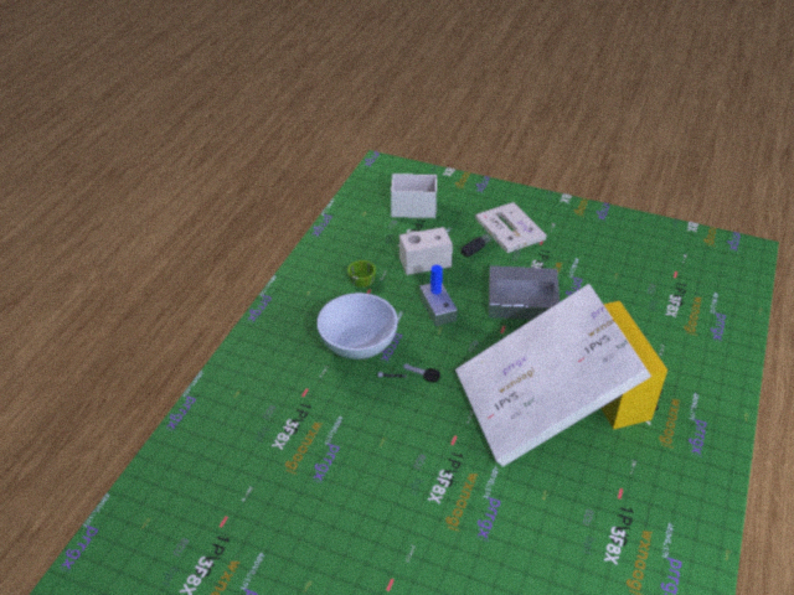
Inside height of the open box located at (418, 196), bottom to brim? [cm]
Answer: 5
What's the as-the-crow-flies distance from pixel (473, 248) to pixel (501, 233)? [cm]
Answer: 6
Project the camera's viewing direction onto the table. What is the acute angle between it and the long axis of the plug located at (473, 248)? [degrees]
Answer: 47
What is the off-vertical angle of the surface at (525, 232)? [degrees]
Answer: 87
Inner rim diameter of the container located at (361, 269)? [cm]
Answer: 4
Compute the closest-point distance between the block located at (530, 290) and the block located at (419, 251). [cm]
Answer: 6
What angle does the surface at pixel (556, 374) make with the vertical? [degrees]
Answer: 58
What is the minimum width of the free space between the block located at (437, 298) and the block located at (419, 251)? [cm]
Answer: 5
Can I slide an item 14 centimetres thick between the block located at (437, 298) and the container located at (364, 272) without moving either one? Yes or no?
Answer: no
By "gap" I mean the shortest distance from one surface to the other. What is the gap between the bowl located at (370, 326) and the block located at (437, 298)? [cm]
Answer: 6
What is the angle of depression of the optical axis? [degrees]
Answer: 44
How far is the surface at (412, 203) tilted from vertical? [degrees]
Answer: 0
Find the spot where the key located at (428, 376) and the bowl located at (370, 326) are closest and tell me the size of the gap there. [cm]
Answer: 3
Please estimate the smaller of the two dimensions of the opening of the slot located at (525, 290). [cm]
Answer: 4
